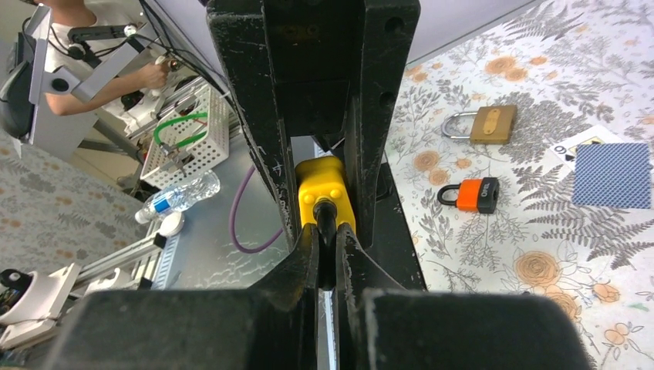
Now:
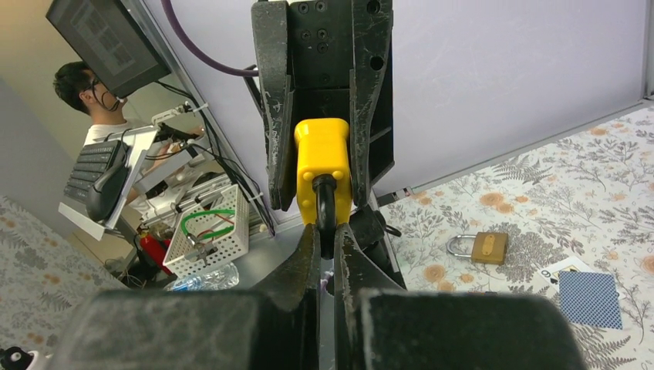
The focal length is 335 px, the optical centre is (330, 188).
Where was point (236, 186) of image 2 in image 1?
[207, 84]
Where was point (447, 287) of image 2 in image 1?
[440, 175]
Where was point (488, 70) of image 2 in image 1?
out of view
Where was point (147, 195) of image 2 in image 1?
[125, 105]
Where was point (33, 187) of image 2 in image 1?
hidden
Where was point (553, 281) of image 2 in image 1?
[568, 158]
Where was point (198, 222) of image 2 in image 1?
[178, 130]
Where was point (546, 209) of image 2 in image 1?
[569, 69]
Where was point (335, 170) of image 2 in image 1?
moved
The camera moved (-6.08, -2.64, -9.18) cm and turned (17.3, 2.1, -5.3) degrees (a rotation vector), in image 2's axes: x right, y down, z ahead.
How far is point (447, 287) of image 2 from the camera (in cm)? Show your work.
Same point in image 1: (440, 175)
Lens distortion: small
With the camera's turn undone = (440, 175) rotated by (-17.3, -2.1, 5.3) degrees = (426, 288)
Disparity in x = 426 - 447 = -21 px
Pixels from centre = 426 - 330 = 96 px
Depth = (focal length * move right - pixels from centre * move ahead) / disparity = (335 * (-6.08) - 96 * (-9.18)) / (-21) = (-2036.8 - (-881.28)) / (-21) = -1155.52 / (-21) = 55.0 cm
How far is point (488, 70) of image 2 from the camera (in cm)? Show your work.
Same point in image 1: out of view, so can't triangulate
Depth ≈ 78.0 cm
